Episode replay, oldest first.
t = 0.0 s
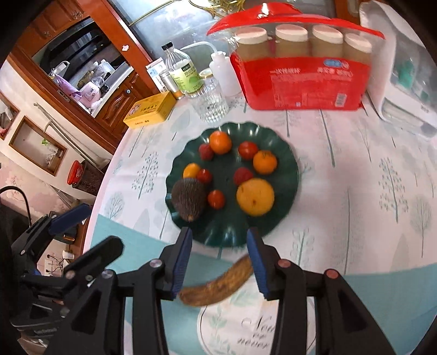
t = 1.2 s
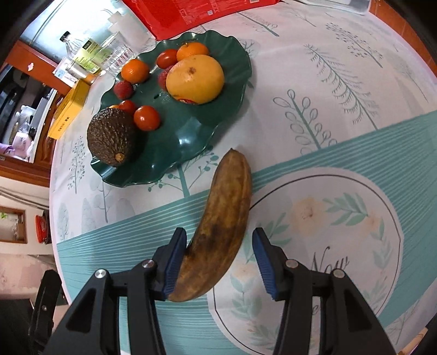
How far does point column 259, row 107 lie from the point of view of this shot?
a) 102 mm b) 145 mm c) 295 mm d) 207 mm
b) 145 mm
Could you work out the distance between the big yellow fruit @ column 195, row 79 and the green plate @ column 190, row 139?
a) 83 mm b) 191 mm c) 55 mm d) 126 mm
c) 55 mm
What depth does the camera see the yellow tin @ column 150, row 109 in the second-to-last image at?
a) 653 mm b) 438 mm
b) 438 mm
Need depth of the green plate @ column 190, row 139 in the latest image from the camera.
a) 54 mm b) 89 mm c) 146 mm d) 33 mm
c) 146 mm
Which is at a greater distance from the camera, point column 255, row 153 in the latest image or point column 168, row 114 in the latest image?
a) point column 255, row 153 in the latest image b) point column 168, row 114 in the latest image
b) point column 168, row 114 in the latest image
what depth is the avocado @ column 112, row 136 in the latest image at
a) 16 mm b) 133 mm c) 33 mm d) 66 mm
b) 133 mm
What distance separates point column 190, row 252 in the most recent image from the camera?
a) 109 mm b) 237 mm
a) 109 mm
